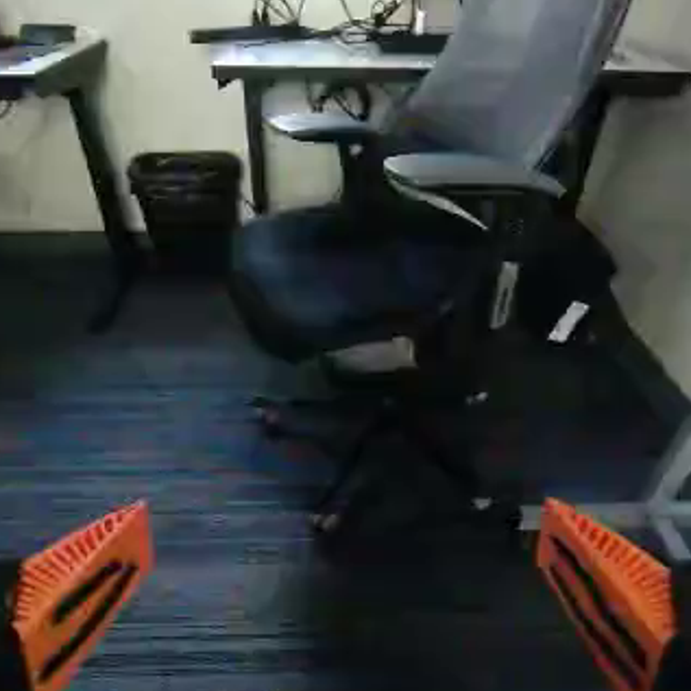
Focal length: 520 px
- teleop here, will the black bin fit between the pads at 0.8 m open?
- yep
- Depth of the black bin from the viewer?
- From where the picture was taken, the black bin is about 1.80 m away.
